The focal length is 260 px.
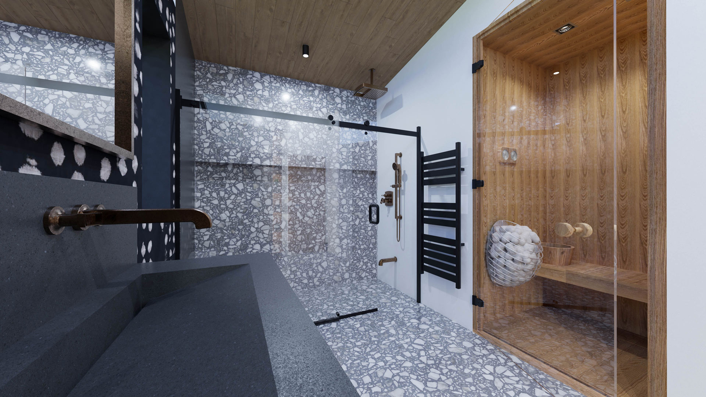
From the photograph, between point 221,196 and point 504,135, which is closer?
point 504,135

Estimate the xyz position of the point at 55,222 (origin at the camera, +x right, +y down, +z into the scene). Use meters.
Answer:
(-0.56, 0.05, 0.49)

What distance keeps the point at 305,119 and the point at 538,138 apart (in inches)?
63.2

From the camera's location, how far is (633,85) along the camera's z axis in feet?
3.64

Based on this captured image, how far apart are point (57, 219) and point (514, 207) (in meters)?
2.00

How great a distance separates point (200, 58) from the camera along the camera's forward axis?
8.30 ft

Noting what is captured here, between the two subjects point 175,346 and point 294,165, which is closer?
point 175,346

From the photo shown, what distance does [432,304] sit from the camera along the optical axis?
2.40 meters

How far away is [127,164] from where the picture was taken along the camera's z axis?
90 centimetres

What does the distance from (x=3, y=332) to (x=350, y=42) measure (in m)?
2.62

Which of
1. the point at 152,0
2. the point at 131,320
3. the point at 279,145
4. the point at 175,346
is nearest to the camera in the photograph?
the point at 175,346

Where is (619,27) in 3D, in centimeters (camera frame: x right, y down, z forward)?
(118, -76, 116)

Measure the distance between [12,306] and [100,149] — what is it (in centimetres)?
45

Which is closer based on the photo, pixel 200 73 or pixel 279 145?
pixel 279 145

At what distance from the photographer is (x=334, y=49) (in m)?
2.45

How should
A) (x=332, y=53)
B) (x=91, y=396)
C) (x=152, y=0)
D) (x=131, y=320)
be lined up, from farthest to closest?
(x=332, y=53), (x=152, y=0), (x=131, y=320), (x=91, y=396)

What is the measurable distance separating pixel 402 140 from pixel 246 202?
169 cm

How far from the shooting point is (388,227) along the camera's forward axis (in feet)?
9.89

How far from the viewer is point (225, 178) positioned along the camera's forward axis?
7.87ft

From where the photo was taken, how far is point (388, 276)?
120 inches

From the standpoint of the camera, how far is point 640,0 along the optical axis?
1095 mm

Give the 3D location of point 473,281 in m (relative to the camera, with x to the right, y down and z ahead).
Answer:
(0.90, 0.62, 1.95)

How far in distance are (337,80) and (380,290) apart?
2429mm
